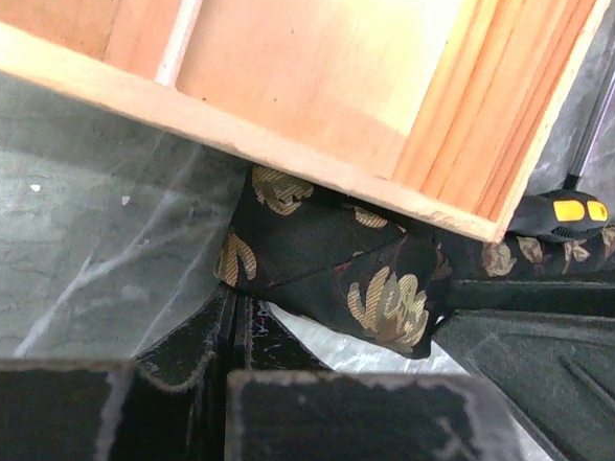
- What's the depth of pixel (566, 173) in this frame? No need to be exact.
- 25 cm
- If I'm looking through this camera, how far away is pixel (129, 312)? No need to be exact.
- 13 cm
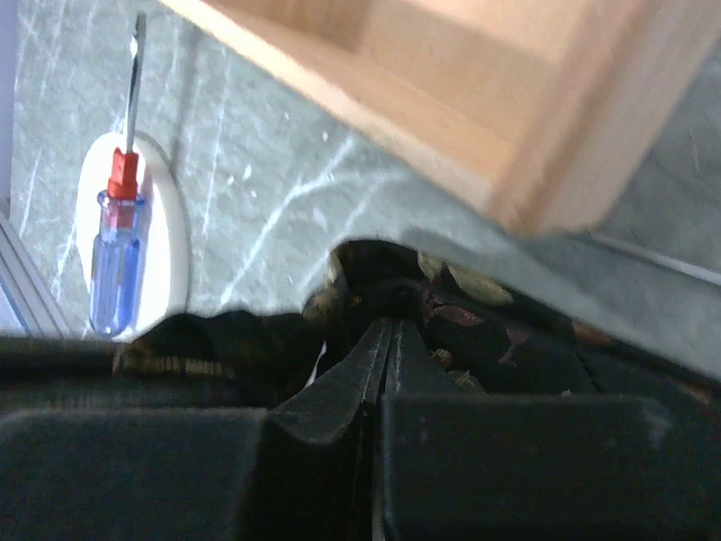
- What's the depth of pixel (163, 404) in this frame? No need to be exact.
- 8 cm
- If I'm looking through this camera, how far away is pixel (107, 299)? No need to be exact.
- 27 cm
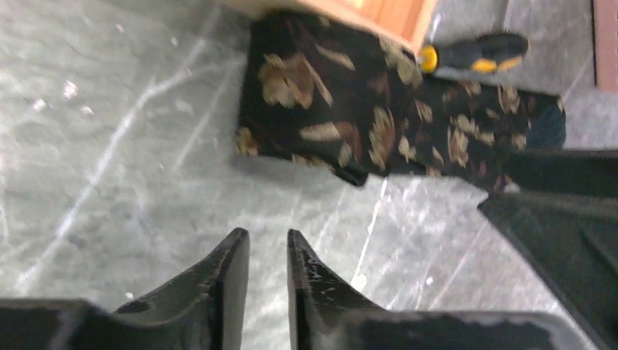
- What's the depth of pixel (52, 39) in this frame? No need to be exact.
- 15 cm
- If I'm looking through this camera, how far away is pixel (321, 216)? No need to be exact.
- 24 cm
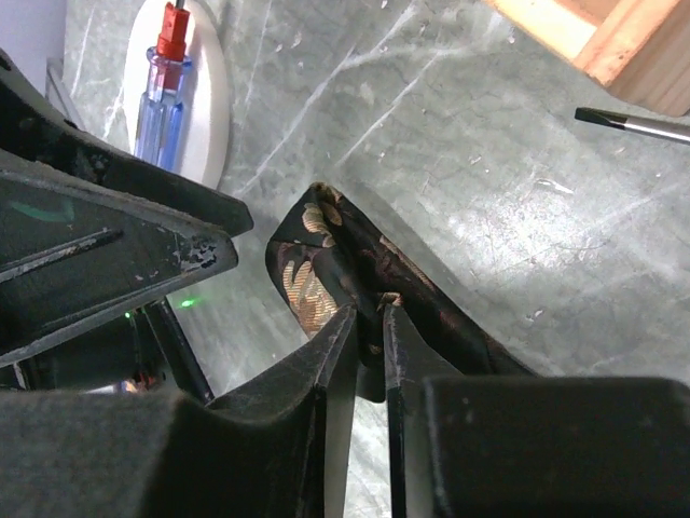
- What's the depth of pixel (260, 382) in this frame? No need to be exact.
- 9 cm
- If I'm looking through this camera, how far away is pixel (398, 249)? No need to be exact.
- 16 cm
